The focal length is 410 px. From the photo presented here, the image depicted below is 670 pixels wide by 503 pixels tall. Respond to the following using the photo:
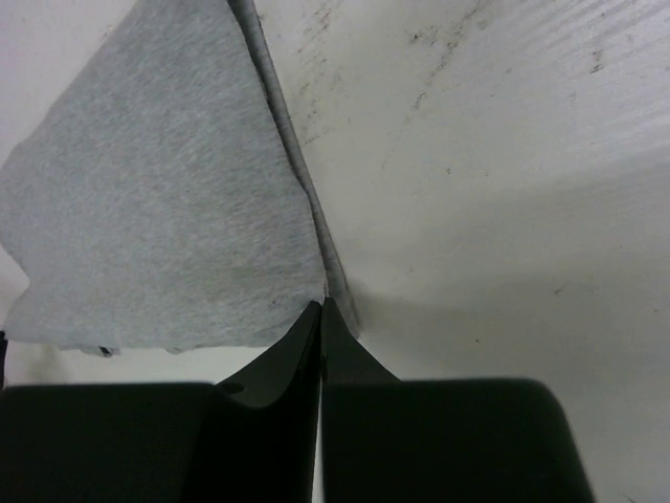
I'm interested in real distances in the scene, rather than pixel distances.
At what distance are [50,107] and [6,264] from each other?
0.248 metres

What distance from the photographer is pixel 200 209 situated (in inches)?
7.85

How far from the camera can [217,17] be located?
164 mm

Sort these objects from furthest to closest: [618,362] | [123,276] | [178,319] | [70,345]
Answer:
[70,345], [123,276], [178,319], [618,362]

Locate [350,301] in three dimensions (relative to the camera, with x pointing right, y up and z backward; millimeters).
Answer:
(5, -18, -166)

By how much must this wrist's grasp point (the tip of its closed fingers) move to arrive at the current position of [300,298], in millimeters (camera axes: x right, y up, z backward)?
(-10, 1, -27)

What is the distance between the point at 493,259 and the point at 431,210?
25mm

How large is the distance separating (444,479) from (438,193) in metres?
0.111

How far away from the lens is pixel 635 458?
0.387ft

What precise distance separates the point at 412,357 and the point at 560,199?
7.7cm

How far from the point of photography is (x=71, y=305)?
329 mm

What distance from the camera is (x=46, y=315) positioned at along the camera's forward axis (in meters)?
0.366

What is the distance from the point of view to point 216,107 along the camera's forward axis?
0.176 meters

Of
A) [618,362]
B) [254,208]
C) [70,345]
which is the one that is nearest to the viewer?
[618,362]

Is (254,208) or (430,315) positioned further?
(254,208)

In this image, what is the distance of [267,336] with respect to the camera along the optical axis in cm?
19.8

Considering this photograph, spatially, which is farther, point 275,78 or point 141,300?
point 141,300

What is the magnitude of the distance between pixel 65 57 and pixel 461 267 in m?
0.264

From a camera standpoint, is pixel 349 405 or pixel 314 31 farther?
pixel 314 31

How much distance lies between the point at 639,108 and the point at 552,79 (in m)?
0.021

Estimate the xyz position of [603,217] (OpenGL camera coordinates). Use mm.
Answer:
(70, 10, -107)

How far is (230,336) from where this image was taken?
21.7 cm

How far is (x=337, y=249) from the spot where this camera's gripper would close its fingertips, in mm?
26

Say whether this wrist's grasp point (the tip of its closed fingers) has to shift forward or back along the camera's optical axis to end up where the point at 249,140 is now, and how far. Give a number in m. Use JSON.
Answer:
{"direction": "forward", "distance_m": 0.021}

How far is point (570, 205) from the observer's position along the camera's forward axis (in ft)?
0.362

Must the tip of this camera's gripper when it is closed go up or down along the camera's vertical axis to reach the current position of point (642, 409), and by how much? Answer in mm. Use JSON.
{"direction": "down", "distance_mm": 24}

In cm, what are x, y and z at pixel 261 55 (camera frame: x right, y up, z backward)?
(-2.9, 7.7, -15.8)
